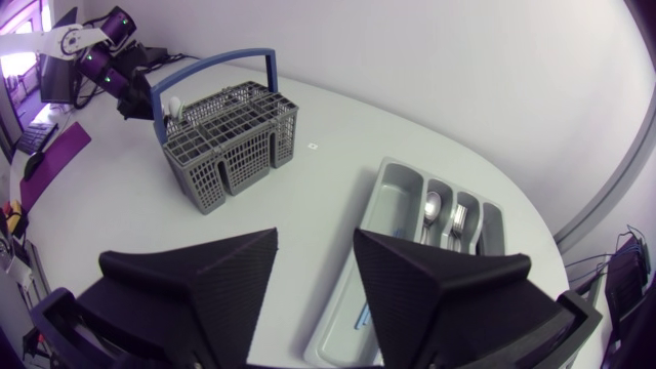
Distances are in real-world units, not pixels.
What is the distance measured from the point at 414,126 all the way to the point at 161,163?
650mm

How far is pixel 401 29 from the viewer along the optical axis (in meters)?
0.48

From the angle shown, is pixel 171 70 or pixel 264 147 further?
pixel 171 70

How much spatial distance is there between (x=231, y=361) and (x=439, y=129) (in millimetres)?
718

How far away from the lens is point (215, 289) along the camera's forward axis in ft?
0.18

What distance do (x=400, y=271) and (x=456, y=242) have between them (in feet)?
1.25

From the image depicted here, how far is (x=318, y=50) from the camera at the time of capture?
623 millimetres

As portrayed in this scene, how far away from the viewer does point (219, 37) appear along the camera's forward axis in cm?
71.2

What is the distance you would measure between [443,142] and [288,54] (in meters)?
0.54

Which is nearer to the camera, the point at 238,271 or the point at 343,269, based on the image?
the point at 238,271

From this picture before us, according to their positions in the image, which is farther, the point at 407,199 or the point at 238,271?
the point at 407,199

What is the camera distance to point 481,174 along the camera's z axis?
0.52 m

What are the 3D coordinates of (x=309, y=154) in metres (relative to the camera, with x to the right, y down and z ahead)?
(-0.020, -0.038, 0.482)

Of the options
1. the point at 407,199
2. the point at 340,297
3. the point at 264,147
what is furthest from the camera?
the point at 407,199

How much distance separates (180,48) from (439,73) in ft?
3.40

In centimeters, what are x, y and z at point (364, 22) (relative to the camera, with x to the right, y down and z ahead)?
(12.0, -39.6, 51.2)

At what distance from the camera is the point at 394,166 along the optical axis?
1.366 ft

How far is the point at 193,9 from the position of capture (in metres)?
0.65

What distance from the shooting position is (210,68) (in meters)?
0.75

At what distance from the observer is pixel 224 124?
331 mm

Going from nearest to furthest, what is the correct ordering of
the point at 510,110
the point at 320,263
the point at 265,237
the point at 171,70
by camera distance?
the point at 265,237, the point at 320,263, the point at 510,110, the point at 171,70

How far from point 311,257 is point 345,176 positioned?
0.18 meters

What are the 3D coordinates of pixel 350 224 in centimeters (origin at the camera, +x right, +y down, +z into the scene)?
(5.2, 8.7, 37.9)
